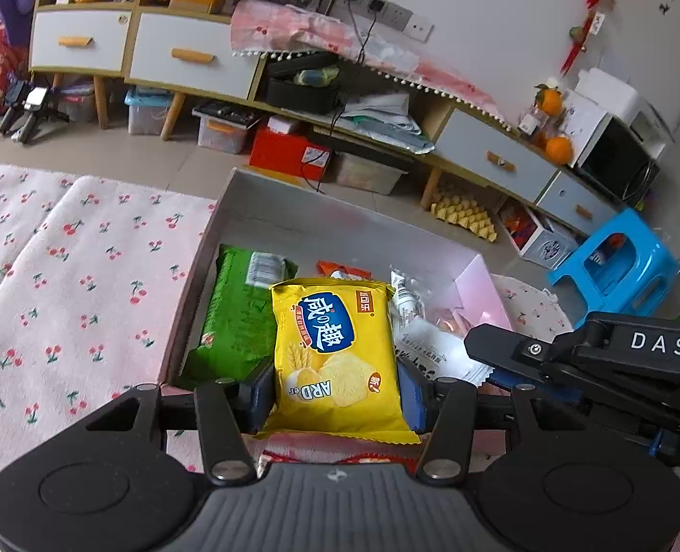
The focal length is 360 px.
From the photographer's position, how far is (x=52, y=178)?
24.4 centimetres

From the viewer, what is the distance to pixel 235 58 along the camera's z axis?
2.544ft

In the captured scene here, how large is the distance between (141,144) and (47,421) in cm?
99.3

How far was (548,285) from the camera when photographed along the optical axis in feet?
3.97

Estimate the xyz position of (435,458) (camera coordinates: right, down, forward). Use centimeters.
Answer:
(1.9, 3.6, 6.3)

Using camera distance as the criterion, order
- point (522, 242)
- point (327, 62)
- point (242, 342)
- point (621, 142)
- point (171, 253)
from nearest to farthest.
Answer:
point (242, 342), point (171, 253), point (327, 62), point (621, 142), point (522, 242)

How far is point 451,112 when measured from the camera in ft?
3.01

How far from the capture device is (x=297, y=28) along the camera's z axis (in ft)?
2.46

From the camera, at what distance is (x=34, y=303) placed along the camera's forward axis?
16.8cm

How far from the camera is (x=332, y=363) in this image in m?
0.14

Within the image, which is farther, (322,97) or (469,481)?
(322,97)

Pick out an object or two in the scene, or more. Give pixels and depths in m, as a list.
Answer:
- yellow pack (336, 354): 0.142 m

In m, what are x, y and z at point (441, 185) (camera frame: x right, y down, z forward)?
(0.387, -0.348, 1.305)

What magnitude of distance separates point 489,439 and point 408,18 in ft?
3.97

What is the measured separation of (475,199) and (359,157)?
636mm

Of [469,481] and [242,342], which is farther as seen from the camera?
[242,342]

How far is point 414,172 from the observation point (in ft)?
4.03

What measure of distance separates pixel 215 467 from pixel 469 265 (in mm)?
333
